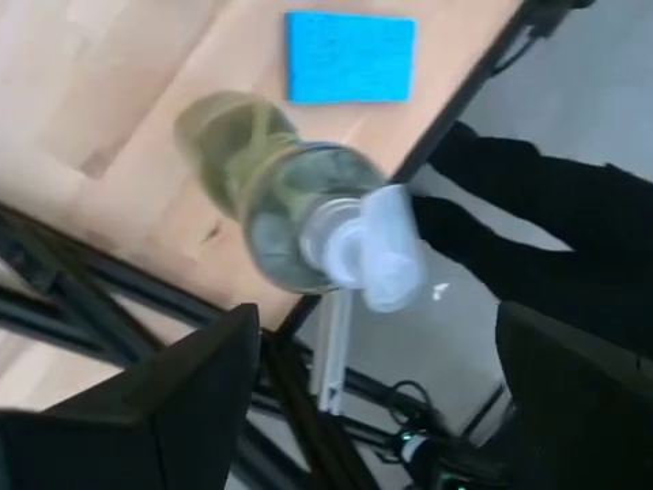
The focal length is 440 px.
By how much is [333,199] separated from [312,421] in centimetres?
22.4

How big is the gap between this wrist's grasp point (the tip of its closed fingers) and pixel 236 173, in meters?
0.131

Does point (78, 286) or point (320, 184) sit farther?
point (78, 286)

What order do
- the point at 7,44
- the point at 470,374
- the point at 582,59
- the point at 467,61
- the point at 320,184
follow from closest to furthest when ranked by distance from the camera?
the point at 320,184 → the point at 7,44 → the point at 467,61 → the point at 582,59 → the point at 470,374

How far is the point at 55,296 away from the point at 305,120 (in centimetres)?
21.7

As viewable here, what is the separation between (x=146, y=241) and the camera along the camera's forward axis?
0.345 metres

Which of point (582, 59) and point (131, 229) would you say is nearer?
point (131, 229)

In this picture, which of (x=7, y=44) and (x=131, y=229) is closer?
(x=7, y=44)

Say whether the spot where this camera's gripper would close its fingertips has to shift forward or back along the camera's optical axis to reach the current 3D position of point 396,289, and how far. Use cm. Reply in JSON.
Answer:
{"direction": "forward", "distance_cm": 2.8}

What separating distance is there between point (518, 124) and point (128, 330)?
1.598 meters

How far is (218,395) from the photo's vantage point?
80 millimetres

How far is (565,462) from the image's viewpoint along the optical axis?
7.7 cm

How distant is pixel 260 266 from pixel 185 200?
19.7 cm

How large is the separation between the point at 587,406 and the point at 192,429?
0.065 metres

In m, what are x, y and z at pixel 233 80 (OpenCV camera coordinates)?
(-0.068, -0.120, 0.327)

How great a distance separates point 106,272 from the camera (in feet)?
1.065

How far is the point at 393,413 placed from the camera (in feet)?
1.733

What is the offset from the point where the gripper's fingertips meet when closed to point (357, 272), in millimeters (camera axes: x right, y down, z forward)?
(-4, -11, 34)

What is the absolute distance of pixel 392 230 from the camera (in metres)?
0.136

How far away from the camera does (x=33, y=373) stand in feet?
1.137

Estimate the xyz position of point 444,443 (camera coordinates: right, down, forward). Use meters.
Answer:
(0.138, 0.231, 0.506)

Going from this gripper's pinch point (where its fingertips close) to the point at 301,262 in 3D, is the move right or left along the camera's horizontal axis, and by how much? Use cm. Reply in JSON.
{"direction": "left", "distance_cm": 2.3}

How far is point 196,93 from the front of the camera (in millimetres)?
320

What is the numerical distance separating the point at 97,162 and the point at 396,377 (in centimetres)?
168.6

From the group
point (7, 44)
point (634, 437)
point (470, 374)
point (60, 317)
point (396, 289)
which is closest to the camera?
point (634, 437)

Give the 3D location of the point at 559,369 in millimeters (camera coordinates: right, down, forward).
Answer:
(43, 23, 79)

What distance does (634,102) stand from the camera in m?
1.772
